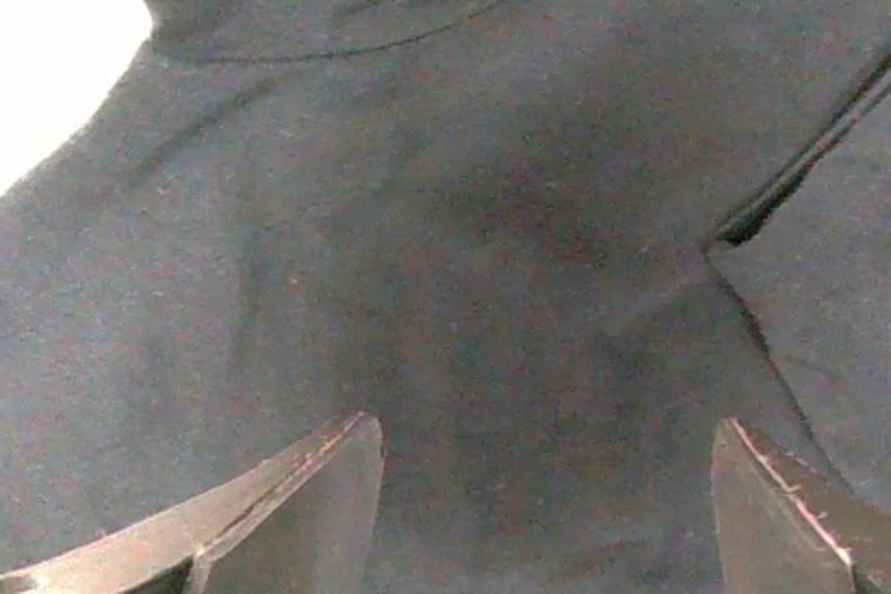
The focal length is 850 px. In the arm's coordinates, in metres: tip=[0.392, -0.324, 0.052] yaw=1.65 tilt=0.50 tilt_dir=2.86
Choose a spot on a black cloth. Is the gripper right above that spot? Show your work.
Black cloth: pixel (428, 146)
Where the gripper would land: (519, 357)
Offset right in the picture: about -0.015 m
Offset up in the picture: about 0.045 m
Picture right, in the arm's axes = (cos(yaw), sin(yaw)) = (cos(1.65), sin(1.65)) = (-0.079, 0.997)
Picture up, in the arm's axes = (-sin(yaw), cos(yaw)) = (-0.997, -0.079)
Move = offset right * picture right + offset up * picture up = -0.015 * (-0.079, 0.997) + 0.045 * (-0.997, -0.079) = (-0.044, -0.019) m
Goal = tip + move = (0.392, -0.324) + (-0.044, -0.019) = (0.348, -0.343) m
Distance to move = sqrt((-0.044)^2 + (-0.019)^2) = 0.048 m
Lined up (within 0.02 m)? 0.048 >= 0.02, so no
